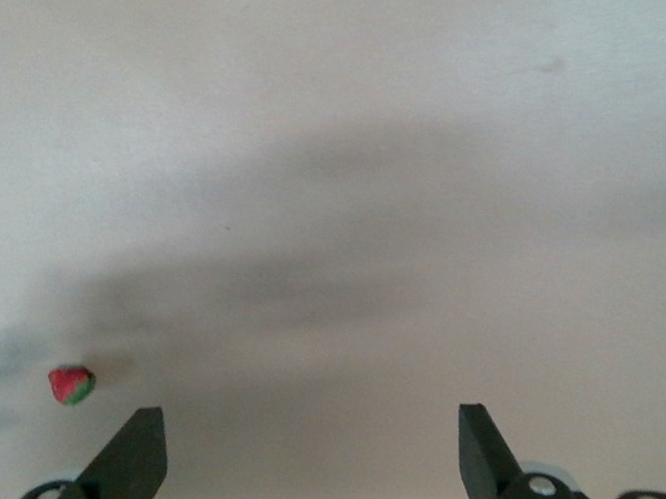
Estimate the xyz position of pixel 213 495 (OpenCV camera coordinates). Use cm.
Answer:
(-10.8, 22.4, 46.4)

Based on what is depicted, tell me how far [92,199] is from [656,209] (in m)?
0.41

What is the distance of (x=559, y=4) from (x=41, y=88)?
37.4cm

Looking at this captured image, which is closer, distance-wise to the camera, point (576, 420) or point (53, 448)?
point (576, 420)

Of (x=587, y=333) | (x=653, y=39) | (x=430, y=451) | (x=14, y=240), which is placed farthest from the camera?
(x=14, y=240)

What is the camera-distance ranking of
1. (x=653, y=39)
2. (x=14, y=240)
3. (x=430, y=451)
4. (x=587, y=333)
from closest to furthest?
(x=653, y=39), (x=587, y=333), (x=430, y=451), (x=14, y=240)

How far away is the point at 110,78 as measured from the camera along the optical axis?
0.37 m

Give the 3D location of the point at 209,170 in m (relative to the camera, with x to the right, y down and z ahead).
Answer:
(-0.091, -0.059, 0.371)

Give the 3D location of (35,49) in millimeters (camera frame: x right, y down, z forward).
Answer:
(-226, -152, 375)

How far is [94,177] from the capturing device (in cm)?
39.6

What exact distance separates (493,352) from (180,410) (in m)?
0.27

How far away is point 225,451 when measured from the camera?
1.462ft

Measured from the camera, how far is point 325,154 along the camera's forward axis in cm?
34.7

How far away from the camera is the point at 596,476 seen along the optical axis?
0.37m

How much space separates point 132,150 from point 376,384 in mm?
260

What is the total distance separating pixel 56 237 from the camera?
0.42m

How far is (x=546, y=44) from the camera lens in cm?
29.6

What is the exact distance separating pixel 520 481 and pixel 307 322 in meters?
0.29

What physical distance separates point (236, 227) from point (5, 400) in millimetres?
312

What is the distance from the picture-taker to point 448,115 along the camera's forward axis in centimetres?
32.1

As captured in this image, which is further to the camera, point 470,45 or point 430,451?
point 430,451

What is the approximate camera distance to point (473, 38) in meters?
0.30
